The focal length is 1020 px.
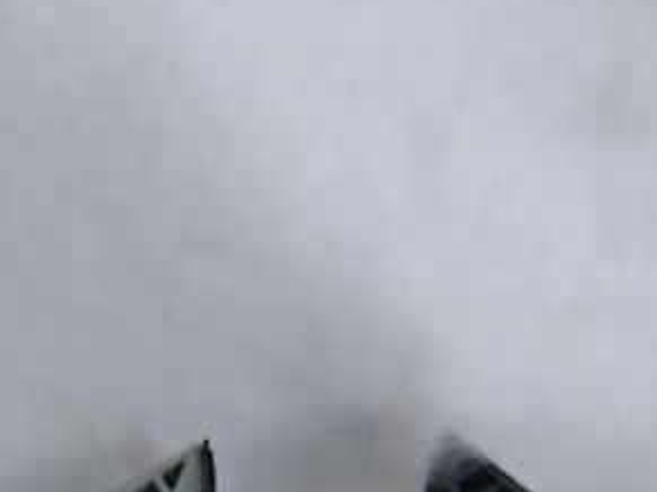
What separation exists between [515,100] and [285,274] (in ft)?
0.10

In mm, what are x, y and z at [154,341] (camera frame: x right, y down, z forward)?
(-18, 10, 107)

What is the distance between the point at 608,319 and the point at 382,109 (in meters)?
0.03

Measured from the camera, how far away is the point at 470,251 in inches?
4.27

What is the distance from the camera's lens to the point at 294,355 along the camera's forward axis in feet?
0.36

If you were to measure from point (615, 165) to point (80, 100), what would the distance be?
0.180 feet

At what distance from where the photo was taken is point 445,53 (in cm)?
10.4

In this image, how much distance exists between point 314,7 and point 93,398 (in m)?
0.05

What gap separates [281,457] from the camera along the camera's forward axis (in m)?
0.11

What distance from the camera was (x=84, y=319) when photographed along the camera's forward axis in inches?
4.18

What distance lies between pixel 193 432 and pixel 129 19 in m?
0.04

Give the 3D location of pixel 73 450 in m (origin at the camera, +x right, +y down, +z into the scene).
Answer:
(-0.028, 0.022, 0.109)

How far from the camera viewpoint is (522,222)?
0.355 ft

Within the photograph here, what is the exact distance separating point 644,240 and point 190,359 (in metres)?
0.05

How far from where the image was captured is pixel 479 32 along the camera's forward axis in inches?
4.11

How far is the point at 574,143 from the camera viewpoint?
107 mm

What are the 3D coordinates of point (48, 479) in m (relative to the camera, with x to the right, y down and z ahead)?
(-0.030, 0.025, 0.109)

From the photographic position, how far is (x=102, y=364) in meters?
0.11
